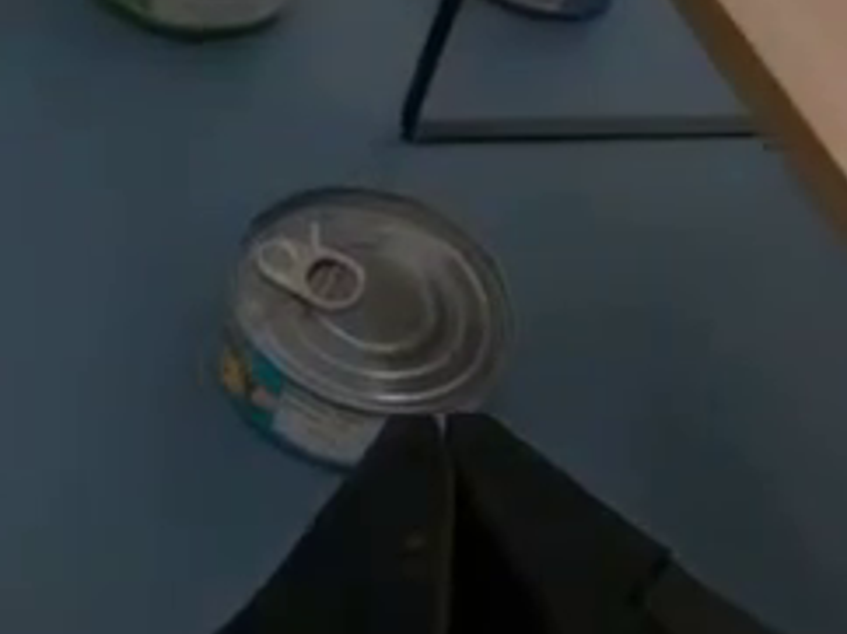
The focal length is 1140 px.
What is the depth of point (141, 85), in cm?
41.8
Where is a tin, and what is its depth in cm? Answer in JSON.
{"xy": [369, 324], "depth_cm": 32.5}
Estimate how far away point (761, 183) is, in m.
0.460
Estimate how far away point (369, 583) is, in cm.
7.0
